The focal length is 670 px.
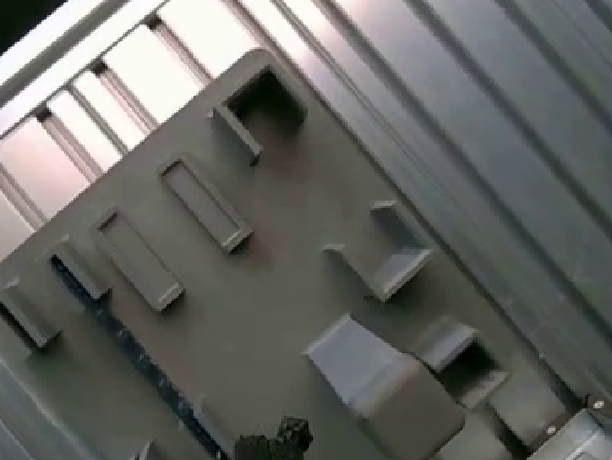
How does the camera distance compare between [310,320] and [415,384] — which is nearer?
[415,384]

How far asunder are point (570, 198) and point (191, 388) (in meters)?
0.23

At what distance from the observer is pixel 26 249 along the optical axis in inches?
13.47

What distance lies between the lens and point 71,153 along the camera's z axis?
35.4cm

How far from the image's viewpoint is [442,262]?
37.4 centimetres

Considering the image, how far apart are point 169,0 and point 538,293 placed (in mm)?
259

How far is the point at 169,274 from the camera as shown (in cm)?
34.3

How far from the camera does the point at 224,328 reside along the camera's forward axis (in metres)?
0.36

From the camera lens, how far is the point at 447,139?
0.38 meters

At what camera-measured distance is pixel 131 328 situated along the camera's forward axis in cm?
35.0

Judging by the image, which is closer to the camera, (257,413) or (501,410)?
(257,413)

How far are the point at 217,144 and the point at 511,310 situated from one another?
0.18 metres

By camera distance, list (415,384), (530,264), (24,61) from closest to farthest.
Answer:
(415,384) → (24,61) → (530,264)

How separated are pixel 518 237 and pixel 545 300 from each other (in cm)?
3.8

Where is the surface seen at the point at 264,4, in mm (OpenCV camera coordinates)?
(-23, -125, 364)

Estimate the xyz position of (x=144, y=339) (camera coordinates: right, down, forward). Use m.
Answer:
(-0.085, 0.058, 0.351)

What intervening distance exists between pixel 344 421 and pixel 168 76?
208 millimetres

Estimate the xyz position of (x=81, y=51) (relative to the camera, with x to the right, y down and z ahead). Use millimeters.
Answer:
(-122, -98, 350)

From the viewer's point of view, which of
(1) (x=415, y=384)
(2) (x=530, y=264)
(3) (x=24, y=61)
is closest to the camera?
(1) (x=415, y=384)

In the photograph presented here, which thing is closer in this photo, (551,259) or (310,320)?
(310,320)

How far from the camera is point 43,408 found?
1.148ft

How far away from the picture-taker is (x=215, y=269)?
1.164 ft

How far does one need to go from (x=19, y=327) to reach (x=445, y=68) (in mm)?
265
